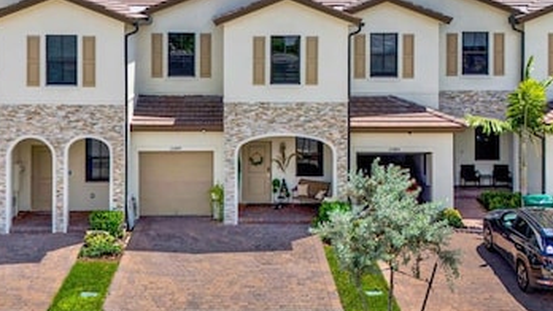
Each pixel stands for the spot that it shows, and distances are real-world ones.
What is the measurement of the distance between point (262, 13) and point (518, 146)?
998 cm

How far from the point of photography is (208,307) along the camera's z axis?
15196 millimetres

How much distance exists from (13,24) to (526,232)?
14423mm

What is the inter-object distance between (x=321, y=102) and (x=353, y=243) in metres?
9.44

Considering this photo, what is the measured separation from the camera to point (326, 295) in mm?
16005

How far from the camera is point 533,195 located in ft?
71.8

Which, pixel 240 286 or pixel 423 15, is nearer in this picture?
pixel 240 286

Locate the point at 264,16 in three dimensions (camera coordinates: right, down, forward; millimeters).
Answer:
(-363, -4065, 21016)

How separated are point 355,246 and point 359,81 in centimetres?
1241

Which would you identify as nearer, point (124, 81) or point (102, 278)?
point (102, 278)

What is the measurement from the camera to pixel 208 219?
21.9 m

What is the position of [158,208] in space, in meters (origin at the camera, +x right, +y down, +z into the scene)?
(-3.72, 1.67, 22.28)

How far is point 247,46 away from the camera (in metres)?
21.0

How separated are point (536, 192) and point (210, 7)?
39.0 feet

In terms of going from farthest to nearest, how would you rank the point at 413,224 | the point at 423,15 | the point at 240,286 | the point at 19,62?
1. the point at 423,15
2. the point at 19,62
3. the point at 240,286
4. the point at 413,224

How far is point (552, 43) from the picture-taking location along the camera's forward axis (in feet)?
81.8

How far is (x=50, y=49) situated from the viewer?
19980 millimetres

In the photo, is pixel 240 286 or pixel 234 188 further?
pixel 234 188

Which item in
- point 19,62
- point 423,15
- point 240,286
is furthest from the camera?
point 423,15

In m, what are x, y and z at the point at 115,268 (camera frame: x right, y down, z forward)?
(-3.95, 2.79, 17.33)

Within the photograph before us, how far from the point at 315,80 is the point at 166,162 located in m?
5.26

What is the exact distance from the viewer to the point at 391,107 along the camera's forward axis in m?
22.9

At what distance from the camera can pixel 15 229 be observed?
20240 millimetres
